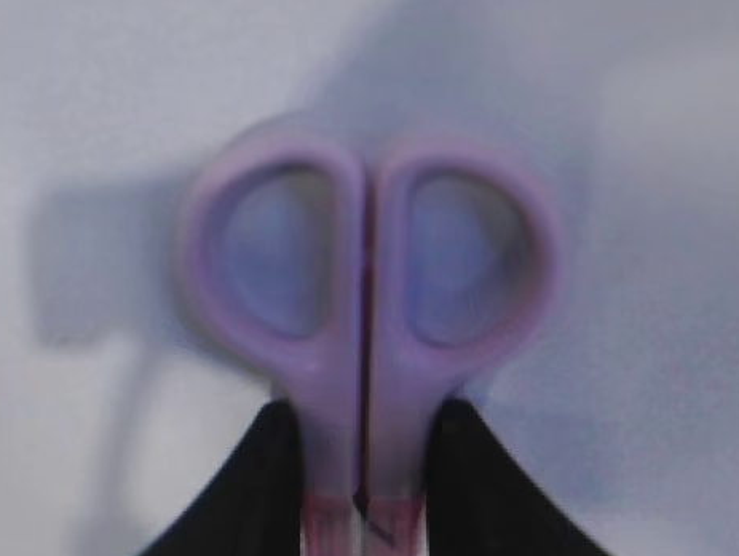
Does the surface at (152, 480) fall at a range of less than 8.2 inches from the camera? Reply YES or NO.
YES.

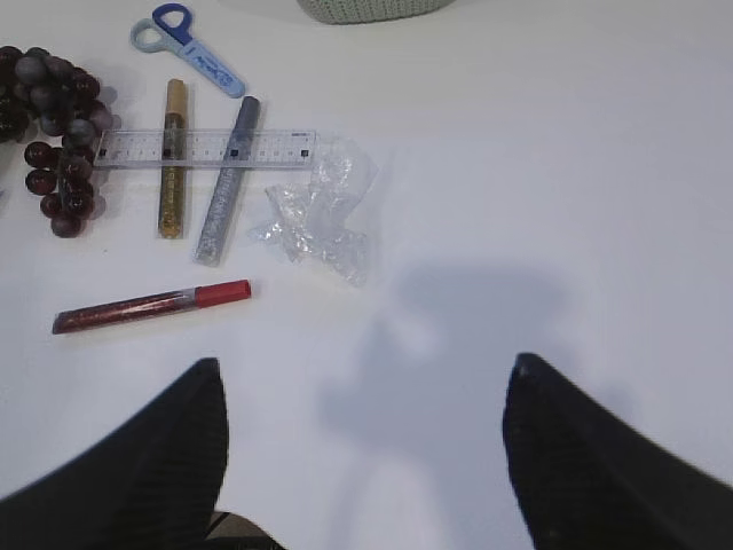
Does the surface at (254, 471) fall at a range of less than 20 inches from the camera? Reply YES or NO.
YES.

